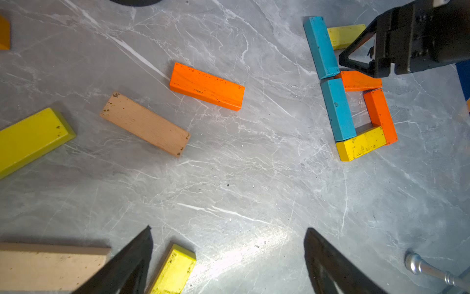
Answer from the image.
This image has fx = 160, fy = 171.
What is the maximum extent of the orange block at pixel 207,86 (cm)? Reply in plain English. 8.8 centimeters.
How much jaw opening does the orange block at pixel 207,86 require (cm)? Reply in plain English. Somewhere near 3.2 centimeters.
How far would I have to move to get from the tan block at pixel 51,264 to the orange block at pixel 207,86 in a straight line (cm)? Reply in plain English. It comes to 21.9 centimeters.
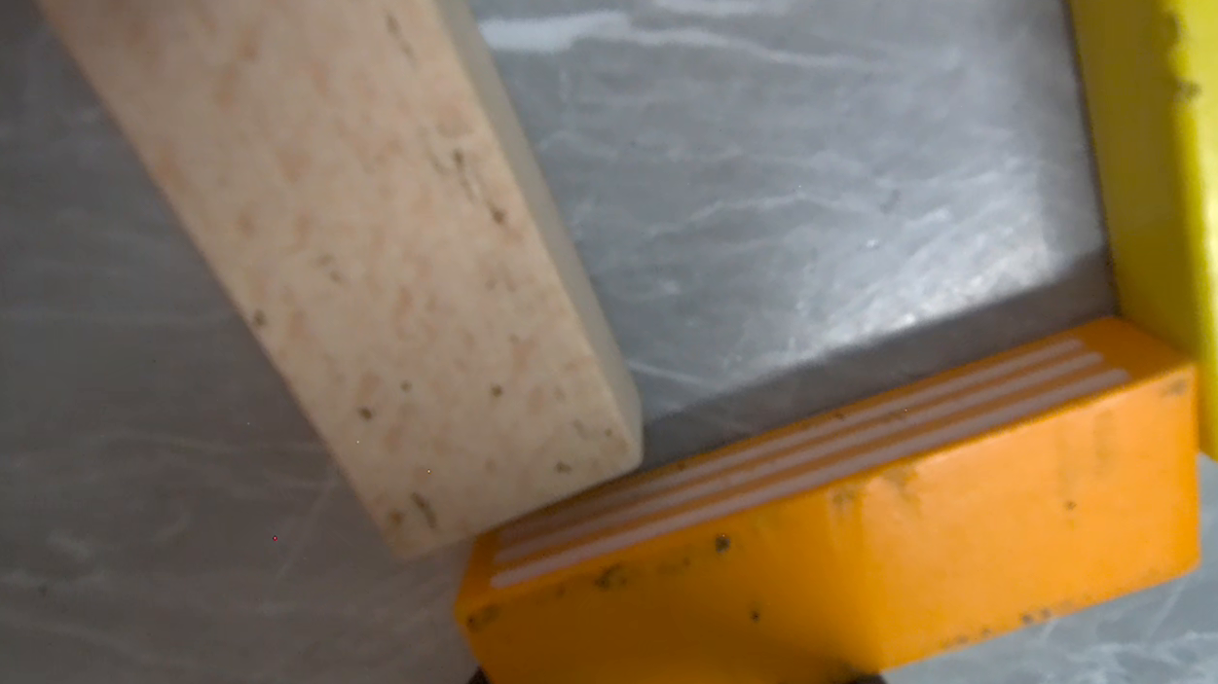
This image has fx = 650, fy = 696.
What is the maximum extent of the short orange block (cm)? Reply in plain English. 8.6 centimeters.
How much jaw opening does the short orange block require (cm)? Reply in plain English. Somewhere near 3.0 centimeters.
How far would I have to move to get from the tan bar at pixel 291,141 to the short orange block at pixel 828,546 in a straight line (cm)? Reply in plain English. It comes to 6.6 centimeters.
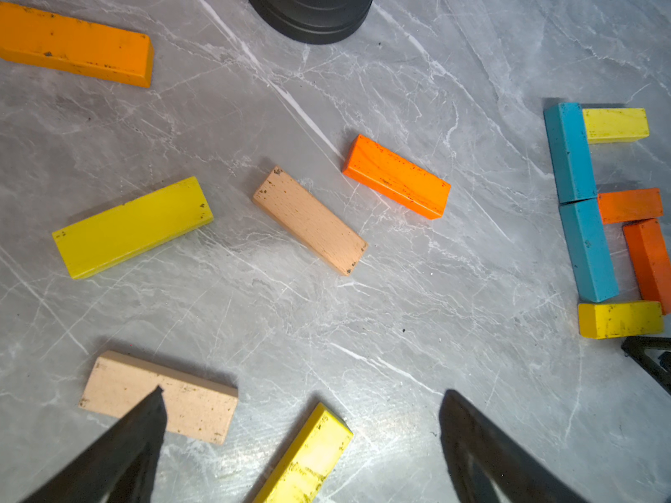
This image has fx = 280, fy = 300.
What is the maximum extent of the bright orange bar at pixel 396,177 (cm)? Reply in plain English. 9.0 centimeters.
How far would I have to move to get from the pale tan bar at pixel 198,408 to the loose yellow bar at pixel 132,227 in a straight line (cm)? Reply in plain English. It comes to 11.6 centimeters.
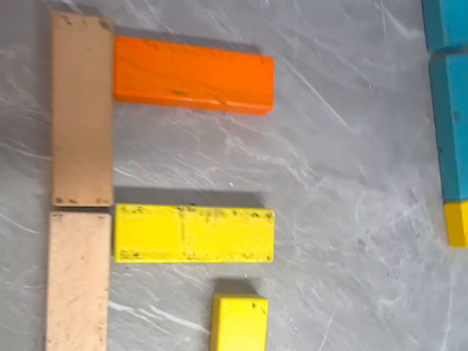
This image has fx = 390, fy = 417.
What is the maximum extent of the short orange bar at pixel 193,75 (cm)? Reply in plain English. 8.7 centimeters.
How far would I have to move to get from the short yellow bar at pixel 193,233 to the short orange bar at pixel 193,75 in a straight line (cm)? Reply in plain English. It comes to 7.9 centimeters.
